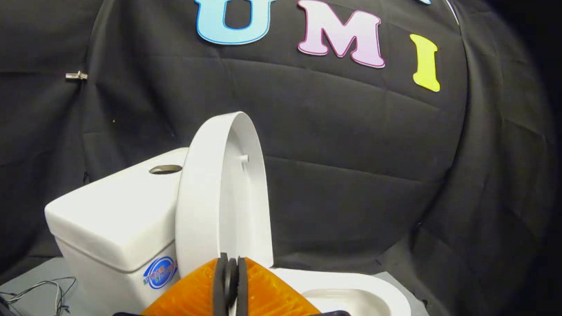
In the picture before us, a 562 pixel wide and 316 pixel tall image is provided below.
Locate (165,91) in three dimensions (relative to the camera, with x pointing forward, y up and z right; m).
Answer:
(0.702, 0.284, -0.399)

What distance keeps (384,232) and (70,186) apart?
1439 millimetres

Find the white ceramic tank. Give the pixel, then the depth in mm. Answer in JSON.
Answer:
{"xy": [117, 224], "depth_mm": 127}

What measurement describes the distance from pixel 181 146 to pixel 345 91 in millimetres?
636

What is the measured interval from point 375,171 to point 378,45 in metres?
0.580

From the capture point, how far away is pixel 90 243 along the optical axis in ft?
0.364

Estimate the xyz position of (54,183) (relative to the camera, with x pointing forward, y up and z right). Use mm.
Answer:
(586, -109, -939)

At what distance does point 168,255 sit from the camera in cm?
16.3

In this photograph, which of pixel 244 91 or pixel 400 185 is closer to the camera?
pixel 244 91

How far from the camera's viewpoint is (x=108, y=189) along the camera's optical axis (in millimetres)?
184

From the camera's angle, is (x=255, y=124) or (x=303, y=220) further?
(x=303, y=220)

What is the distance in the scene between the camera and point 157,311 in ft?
0.215

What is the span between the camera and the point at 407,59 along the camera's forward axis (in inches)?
29.91

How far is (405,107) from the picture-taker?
2.582ft

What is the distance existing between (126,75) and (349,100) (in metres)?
0.847

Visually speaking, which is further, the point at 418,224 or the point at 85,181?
the point at 418,224

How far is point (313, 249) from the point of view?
892mm

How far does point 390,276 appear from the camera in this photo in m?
0.797

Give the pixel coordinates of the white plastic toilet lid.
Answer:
(221, 196)
